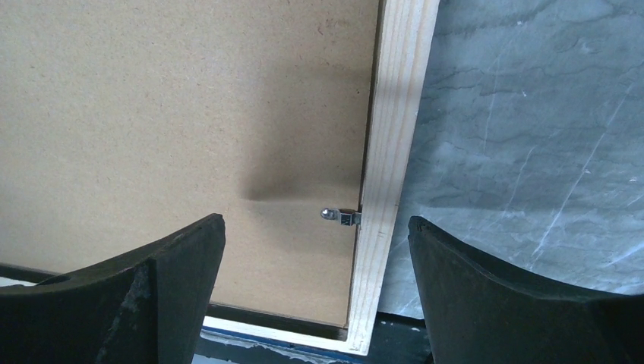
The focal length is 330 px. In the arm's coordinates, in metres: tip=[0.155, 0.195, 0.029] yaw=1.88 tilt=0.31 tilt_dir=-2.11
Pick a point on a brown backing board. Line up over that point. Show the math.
Brown backing board: at (184, 106)
Where the gripper would land: (326, 189)
Gap right in the picture ≈ -0.069 m
Gap up in the picture ≈ 0.040 m
Picture right, in the arm's axes = (cos(yaw), sin(yaw)) = (cos(1.88), sin(1.88)) = (-0.304, 0.953)
Picture up, in the arm's axes = (-sin(yaw), cos(yaw)) = (-0.953, -0.304)
Move = gap right × picture right + gap up × picture up = -0.069 × (-0.304, 0.953) + 0.040 × (-0.953, -0.304) = (-0.017, -0.078) m
Goal = tip + move = (0.155, 0.195) + (-0.017, -0.078) = (0.138, 0.117) m
Length of the move = √((-0.017)² + (-0.078)²) = 0.080 m
Lined up already (within 0.02 m)? 0.080 ≥ 0.02, so no
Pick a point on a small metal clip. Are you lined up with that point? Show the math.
Small metal clip: at (345, 215)
Where the gripper would land: (326, 189)
Gap right in the picture ≈ 0.011 m
Gap up in the picture ≈ -0.013 m
Picture right, in the arm's axes = (cos(yaw), sin(yaw)) = (cos(1.88), sin(1.88)) = (-0.304, 0.953)
Picture up, in the arm's axes = (-sin(yaw), cos(yaw)) = (-0.953, -0.304)
Move = gap right × picture right + gap up × picture up = 0.011 × (-0.304, 0.953) + (-0.013) × (-0.953, -0.304) = (0.009, 0.014) m
Goal = tip + move = (0.155, 0.195) + (0.009, 0.014) = (0.164, 0.209) m
Length of the move = √(0.009² + 0.014²) = 0.017 m
Lined up (within 0.02 m)? 0.017 < 0.02, so yes
